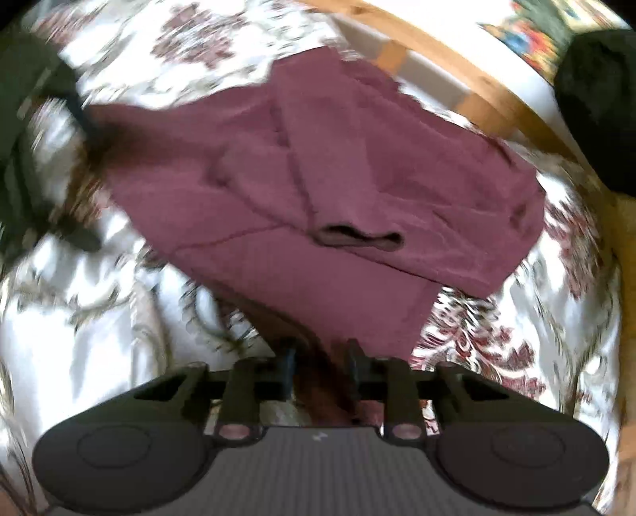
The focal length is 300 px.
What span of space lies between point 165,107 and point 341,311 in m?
0.318

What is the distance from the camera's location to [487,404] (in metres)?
0.061

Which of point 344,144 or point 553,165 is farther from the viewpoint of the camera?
point 553,165

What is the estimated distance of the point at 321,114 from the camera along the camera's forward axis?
32.8 centimetres

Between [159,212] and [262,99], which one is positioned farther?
[262,99]

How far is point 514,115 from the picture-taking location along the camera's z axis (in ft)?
1.381

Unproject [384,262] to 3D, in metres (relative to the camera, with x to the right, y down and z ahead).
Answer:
(0.054, -0.011, 0.247)

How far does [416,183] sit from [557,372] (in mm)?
270

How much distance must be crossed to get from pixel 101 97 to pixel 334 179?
0.309 m

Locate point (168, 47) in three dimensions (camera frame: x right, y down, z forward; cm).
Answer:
(-22.9, -34.2, 29.5)

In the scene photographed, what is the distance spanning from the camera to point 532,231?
0.287 meters

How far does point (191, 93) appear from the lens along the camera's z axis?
302 mm

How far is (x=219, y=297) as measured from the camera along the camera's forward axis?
17.2 centimetres

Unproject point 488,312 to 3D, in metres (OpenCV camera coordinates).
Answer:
(0.164, 0.036, 0.256)

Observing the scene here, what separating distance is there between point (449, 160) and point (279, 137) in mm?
222

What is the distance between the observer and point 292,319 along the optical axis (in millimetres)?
184

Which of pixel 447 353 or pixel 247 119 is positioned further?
pixel 247 119

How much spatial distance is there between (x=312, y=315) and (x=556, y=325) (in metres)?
0.305

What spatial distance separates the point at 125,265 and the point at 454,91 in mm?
613

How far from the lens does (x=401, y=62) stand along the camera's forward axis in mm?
455

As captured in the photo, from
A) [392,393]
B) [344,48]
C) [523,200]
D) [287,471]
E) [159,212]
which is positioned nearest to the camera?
[287,471]

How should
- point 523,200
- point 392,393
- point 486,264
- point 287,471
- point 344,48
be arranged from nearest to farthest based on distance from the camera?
point 287,471, point 392,393, point 486,264, point 523,200, point 344,48

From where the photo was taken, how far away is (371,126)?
1.124ft
